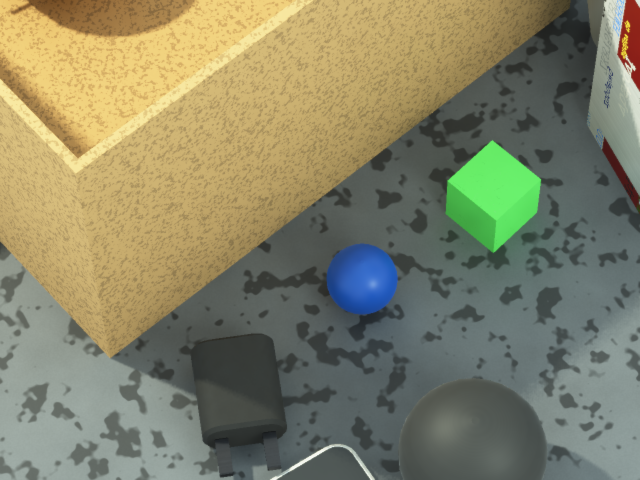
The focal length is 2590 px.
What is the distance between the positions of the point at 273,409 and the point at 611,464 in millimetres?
158

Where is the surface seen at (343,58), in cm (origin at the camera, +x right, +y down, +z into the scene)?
(1.1, -8.2, 117.1)

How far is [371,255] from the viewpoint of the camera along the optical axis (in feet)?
3.960

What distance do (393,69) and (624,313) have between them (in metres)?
0.159

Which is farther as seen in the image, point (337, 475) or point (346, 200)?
point (346, 200)

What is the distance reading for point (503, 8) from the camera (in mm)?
1256

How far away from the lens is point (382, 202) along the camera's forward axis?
1.258 m

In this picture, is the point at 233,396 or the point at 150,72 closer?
the point at 233,396

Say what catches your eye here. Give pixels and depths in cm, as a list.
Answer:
- plug (239, 396): 118.3 cm
- block (492, 196): 122.3 cm

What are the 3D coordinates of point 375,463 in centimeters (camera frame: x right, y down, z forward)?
(2.6, 10.3, 119.0)

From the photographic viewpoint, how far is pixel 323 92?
46.50 inches

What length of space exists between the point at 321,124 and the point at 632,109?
145 mm

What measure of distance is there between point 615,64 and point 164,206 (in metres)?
0.224

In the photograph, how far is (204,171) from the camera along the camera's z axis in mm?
1152

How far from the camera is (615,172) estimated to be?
1.263 metres

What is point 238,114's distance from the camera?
1137 mm

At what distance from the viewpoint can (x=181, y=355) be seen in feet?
3.999
